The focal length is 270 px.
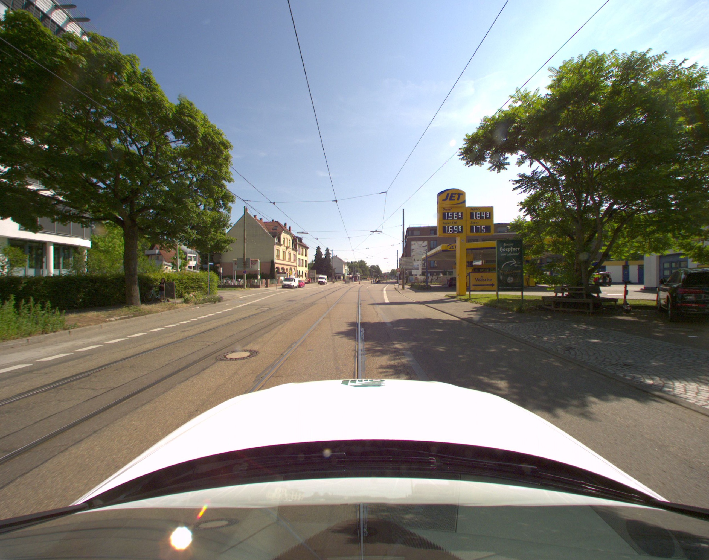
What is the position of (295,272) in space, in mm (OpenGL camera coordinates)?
(-17558, 1539, -72411)

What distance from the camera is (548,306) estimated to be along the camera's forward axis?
11.1 meters

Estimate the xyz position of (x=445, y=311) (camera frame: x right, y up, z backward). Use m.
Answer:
(3.93, -1.51, -12.17)

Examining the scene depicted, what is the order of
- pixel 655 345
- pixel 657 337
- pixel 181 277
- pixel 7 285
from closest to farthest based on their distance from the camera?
1. pixel 655 345
2. pixel 657 337
3. pixel 7 285
4. pixel 181 277

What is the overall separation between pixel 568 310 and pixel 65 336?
55.4ft

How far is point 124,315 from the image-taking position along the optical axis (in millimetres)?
10312

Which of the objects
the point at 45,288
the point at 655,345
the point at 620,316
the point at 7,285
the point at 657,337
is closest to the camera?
the point at 655,345

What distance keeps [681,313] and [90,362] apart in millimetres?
14757

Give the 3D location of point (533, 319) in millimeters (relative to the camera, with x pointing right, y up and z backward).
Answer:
(5984, -1384, -9136)

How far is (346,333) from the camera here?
23.7 feet

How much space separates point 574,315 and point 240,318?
39.9 ft

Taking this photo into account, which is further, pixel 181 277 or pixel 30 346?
pixel 181 277

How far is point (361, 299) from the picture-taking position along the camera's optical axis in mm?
19494

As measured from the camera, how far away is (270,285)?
46730 mm

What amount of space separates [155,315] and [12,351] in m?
5.86

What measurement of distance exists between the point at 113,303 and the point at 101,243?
48.1ft

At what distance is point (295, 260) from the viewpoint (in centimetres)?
7256

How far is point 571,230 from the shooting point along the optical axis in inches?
448

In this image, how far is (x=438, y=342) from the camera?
6.20 m

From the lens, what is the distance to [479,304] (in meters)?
14.3

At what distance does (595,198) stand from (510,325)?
242 inches

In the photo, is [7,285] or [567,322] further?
[7,285]

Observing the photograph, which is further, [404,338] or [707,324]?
[707,324]
